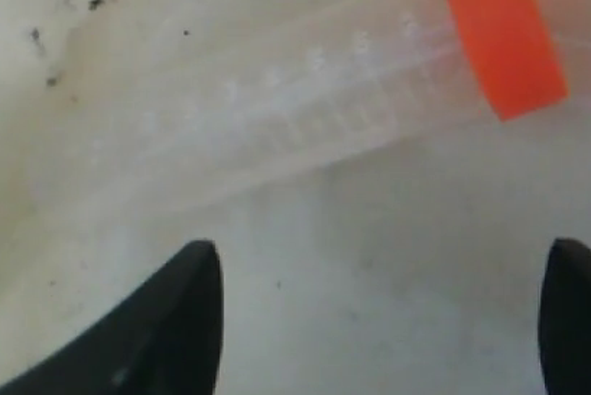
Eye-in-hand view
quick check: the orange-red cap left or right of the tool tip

right

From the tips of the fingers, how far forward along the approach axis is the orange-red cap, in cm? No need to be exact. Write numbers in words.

two centimetres

